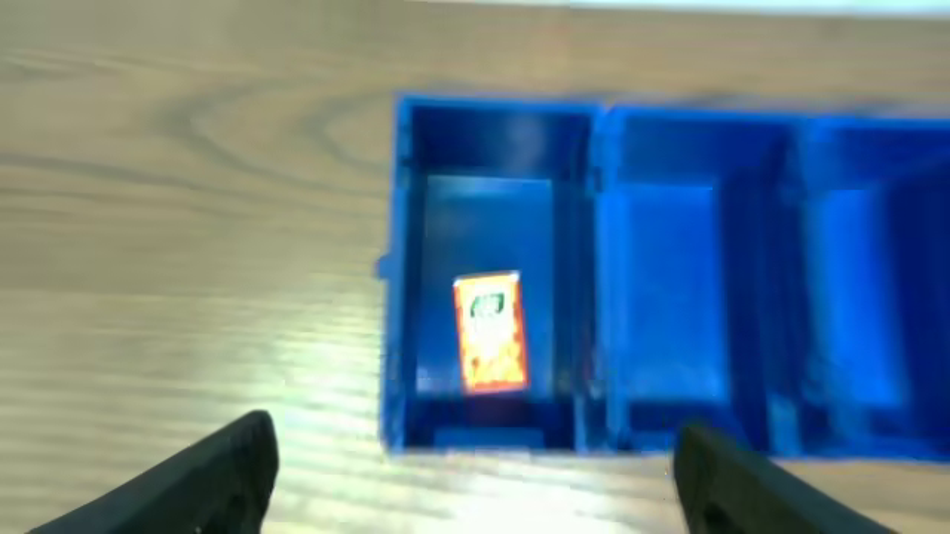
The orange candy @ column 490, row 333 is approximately 4 cm in width.
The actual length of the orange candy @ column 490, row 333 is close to 6 cm.
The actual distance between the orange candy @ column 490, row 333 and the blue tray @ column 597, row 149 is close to 11 cm.
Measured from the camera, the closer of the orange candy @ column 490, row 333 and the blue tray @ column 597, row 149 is the blue tray.
